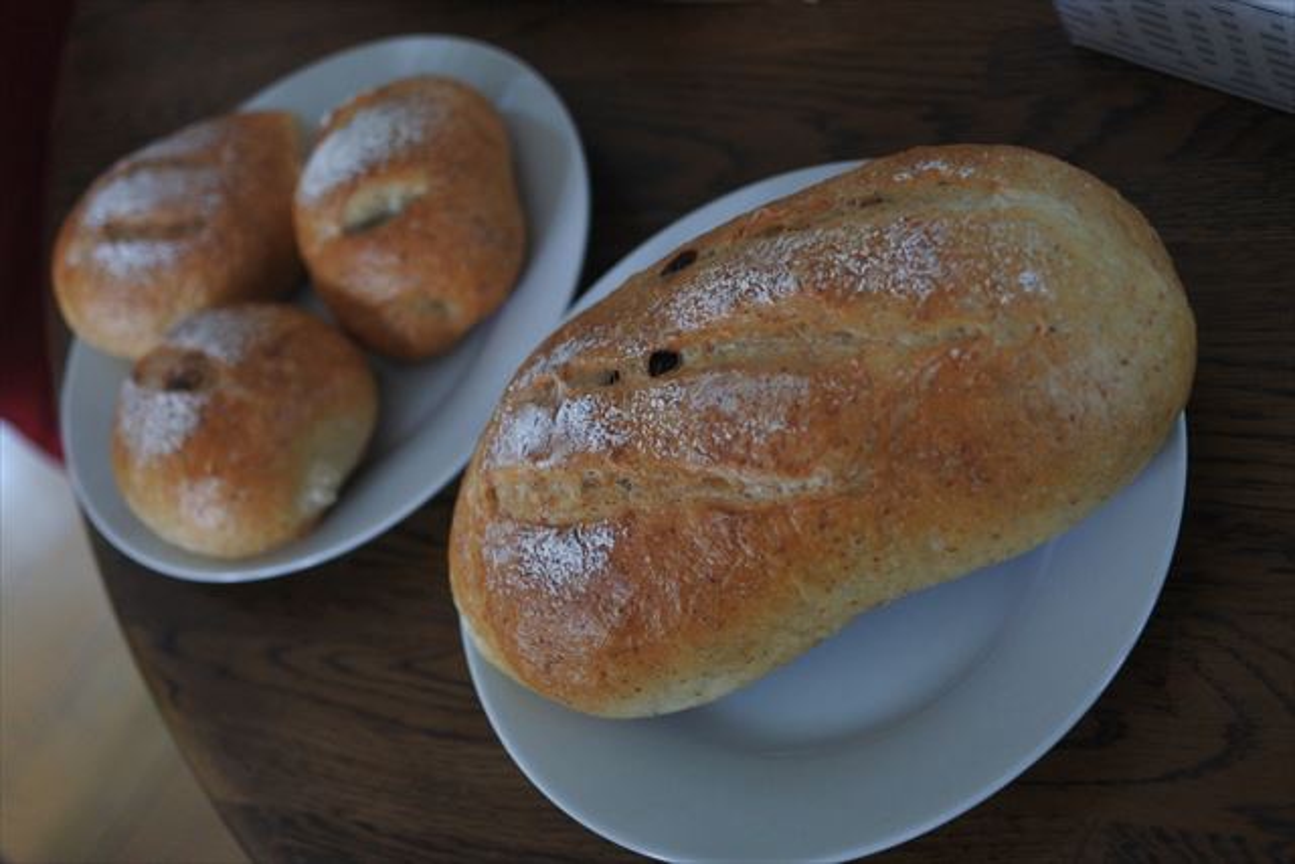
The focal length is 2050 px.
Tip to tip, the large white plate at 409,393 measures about 23.0 centimeters.
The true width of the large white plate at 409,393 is 14.7 centimeters.
